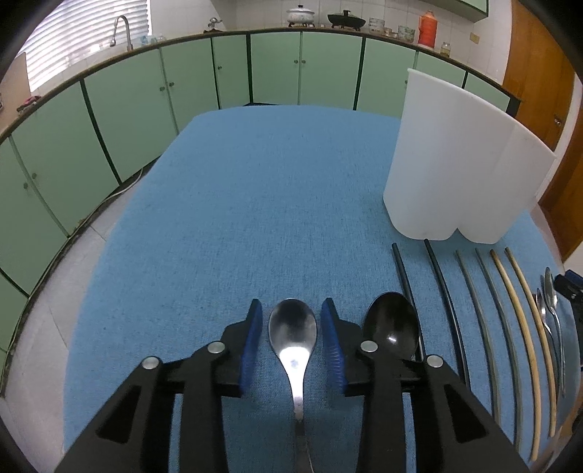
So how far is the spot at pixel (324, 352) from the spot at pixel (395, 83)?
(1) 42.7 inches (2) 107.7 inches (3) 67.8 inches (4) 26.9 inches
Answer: 3
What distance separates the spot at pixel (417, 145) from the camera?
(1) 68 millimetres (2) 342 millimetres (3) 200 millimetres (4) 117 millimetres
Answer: 4
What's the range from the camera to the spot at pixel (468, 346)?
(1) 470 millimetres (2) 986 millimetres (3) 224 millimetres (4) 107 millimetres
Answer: 4
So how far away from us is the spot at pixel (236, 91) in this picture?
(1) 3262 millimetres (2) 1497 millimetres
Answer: 2
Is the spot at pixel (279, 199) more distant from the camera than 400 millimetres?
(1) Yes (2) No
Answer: 2
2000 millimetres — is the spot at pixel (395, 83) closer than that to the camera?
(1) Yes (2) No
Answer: 1
